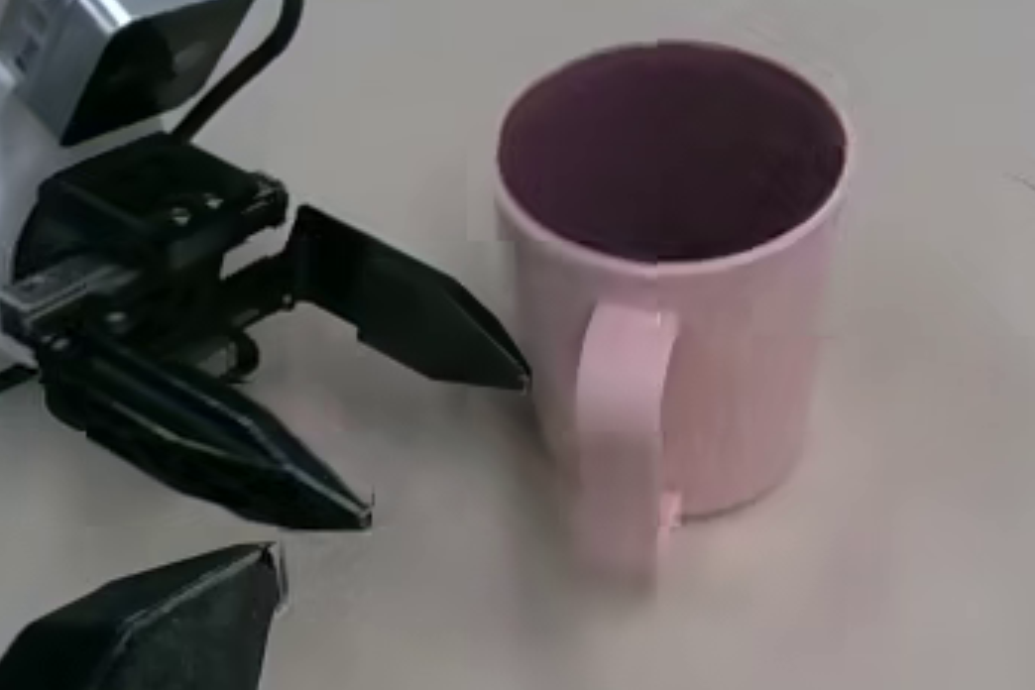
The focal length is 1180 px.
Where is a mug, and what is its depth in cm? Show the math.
Location: (673, 173)
Endpoints: (675, 43), (675, 524)
Apparent size = 524 - 43 = 481 px
Physical size ≈ 11.8 cm
Distance = focal length × physical size / apparent size = 1180 × 11.8 / 481 = 28.9 cm
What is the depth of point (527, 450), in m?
0.33
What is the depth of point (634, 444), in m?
0.26
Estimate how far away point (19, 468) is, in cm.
33.3
